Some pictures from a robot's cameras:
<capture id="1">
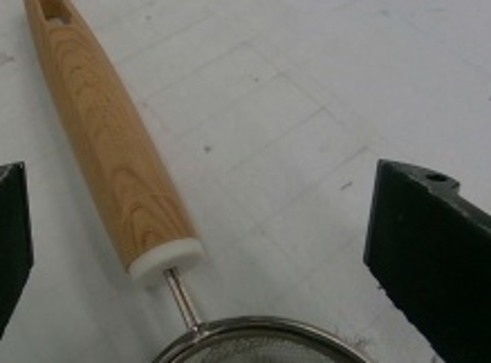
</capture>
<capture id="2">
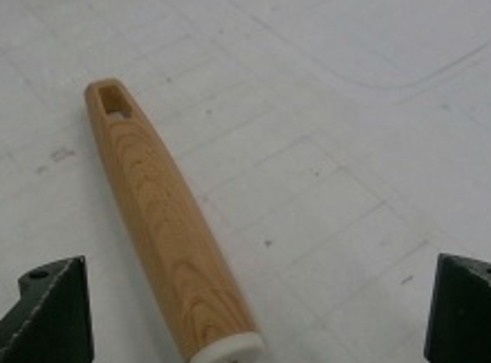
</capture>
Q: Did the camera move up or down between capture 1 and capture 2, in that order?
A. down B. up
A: B
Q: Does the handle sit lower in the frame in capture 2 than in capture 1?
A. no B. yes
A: B
